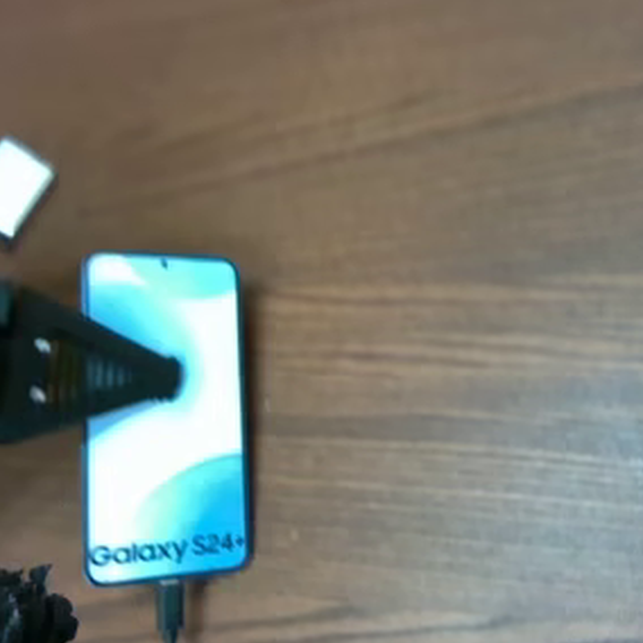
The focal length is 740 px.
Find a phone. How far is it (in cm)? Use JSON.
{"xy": [166, 449], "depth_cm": 35.3}
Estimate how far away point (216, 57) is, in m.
0.48
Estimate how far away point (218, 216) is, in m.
0.44
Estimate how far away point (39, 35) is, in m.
0.54
